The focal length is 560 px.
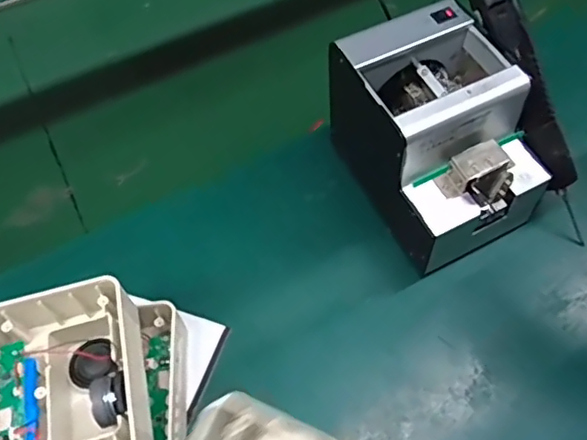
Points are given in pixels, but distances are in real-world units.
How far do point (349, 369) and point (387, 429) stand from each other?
0.191 ft

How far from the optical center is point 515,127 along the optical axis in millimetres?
484

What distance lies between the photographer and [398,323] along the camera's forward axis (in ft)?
1.612

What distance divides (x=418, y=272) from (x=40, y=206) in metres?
0.397

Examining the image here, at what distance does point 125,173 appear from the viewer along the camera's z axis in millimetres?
617

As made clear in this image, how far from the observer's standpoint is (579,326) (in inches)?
19.44

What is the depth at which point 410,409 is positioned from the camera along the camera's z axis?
459 mm

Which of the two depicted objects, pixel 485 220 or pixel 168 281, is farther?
pixel 168 281

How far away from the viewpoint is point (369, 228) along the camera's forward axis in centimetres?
53.7

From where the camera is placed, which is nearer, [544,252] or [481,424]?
[481,424]

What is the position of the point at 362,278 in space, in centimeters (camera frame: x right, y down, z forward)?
(6.5, 5.4, 51.3)

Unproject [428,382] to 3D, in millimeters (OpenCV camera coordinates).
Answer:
(116, 139, 466)

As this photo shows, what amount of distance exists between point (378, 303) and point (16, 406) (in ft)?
0.955

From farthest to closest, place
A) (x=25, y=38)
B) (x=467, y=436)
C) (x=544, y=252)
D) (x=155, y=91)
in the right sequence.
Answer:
(x=25, y=38), (x=155, y=91), (x=544, y=252), (x=467, y=436)

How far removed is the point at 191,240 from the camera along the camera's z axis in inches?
22.58

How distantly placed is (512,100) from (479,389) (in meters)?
0.246

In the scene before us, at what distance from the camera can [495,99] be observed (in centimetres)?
43.7

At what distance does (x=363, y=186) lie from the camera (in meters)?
0.553

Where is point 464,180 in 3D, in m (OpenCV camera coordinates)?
(0.143, -0.033, 0.452)

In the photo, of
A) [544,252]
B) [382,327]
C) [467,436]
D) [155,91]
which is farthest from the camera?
[155,91]

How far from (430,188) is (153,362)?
272 mm

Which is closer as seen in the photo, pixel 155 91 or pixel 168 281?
pixel 168 281

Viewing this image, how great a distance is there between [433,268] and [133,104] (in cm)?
40.0
